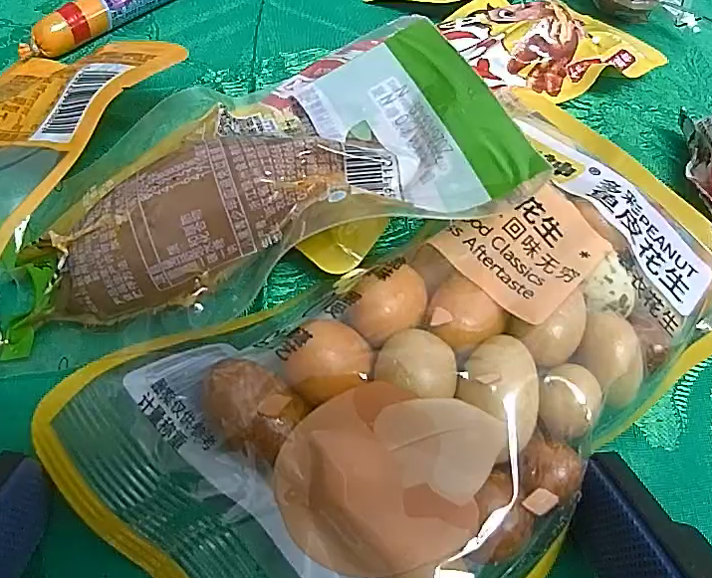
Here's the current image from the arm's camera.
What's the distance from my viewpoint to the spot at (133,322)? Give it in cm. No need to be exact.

Roughly 12 cm.

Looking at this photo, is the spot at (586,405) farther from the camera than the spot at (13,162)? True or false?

False

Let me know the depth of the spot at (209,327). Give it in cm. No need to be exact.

I'd estimate 12 cm.

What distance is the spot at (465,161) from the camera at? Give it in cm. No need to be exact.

It's roughly 12 cm from the lens.

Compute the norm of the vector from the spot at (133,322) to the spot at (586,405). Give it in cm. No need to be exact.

Best guess: 9 cm.

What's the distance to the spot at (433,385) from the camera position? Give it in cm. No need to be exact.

10 cm, roughly.

